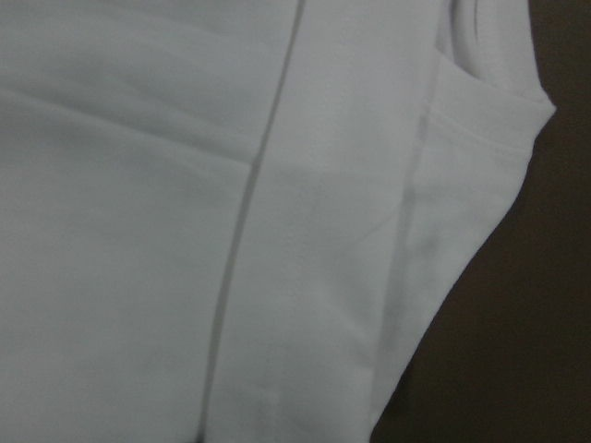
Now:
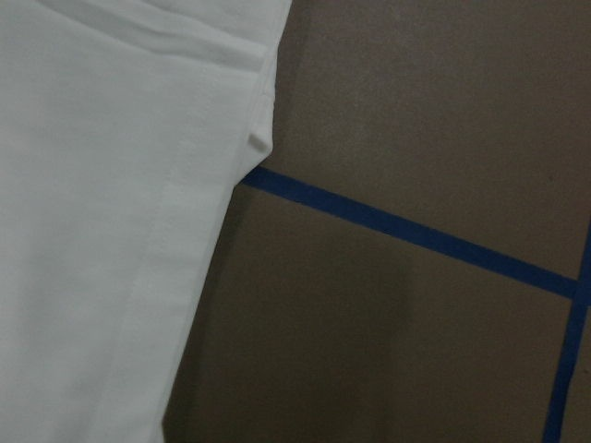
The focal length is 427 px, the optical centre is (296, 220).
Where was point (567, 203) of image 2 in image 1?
out of view
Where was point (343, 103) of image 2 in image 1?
out of view
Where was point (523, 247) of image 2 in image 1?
out of view
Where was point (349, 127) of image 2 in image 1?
out of view
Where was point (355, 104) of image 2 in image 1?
out of view
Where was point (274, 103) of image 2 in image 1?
out of view
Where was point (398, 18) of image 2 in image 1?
out of view
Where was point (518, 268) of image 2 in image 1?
out of view
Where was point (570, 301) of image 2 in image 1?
out of view
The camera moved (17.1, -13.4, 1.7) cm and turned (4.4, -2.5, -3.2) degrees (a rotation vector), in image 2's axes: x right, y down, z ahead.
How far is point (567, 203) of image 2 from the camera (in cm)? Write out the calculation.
Match in image 1: out of view, so can't triangulate
Depth by eye: about 22.0 cm
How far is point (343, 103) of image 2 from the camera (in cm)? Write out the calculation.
Match in image 1: out of view, so can't triangulate
Depth by eye: about 19.7 cm
